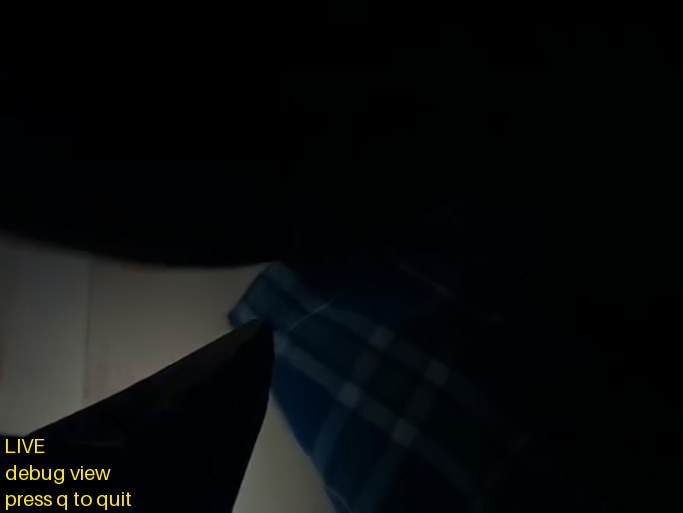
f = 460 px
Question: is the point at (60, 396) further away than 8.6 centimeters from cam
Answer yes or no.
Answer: Yes

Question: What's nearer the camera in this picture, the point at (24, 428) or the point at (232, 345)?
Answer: The point at (232, 345), it seems.

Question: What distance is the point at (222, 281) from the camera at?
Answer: Looks like 20.9 centimeters.

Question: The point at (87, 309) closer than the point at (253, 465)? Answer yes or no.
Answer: No

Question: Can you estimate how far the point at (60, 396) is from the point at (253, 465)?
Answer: Close to 10.1 centimeters.

